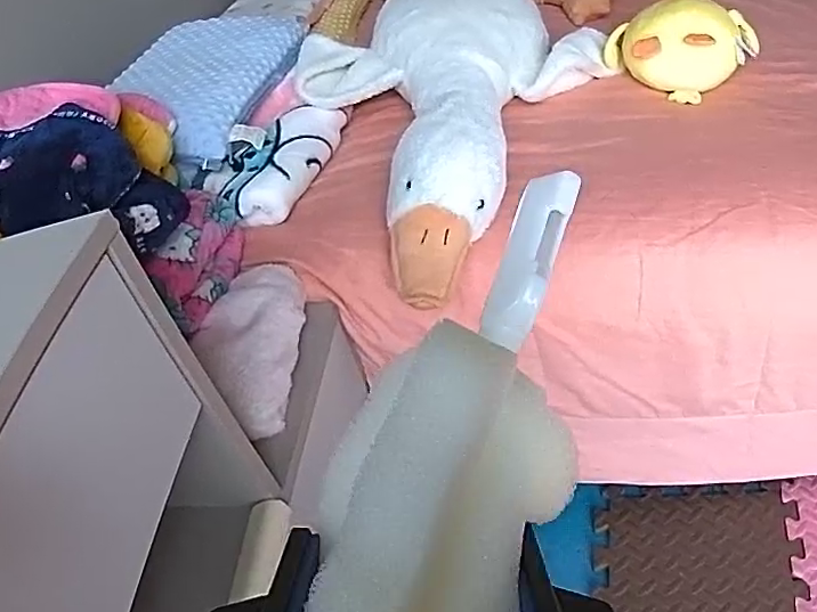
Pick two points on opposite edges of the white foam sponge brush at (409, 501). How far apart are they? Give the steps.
Actual size ~ 3.4 cm
Edges: (328, 478), (523, 534)
Apparent size = sqrt((523 - 328)**2 + (534 - 478)**2) = 203 px
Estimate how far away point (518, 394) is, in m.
0.127
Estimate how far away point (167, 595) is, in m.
0.589
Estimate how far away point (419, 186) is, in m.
0.736
